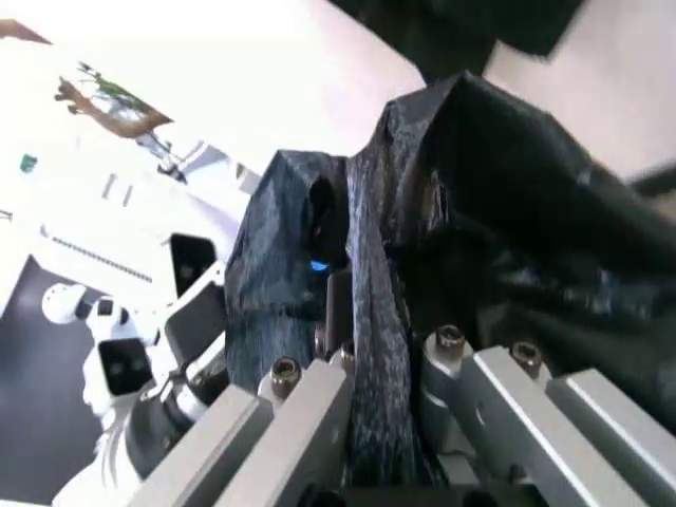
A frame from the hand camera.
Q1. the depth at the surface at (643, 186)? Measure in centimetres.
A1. 56.5 centimetres.

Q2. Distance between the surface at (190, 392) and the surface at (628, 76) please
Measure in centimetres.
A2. 57.7 centimetres.

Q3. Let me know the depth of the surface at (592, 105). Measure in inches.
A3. 19.0 inches.

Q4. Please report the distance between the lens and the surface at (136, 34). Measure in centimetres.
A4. 55.9 centimetres.

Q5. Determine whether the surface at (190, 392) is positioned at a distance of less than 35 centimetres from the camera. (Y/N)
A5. Y.

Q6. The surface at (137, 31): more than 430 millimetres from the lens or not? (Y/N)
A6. Y.

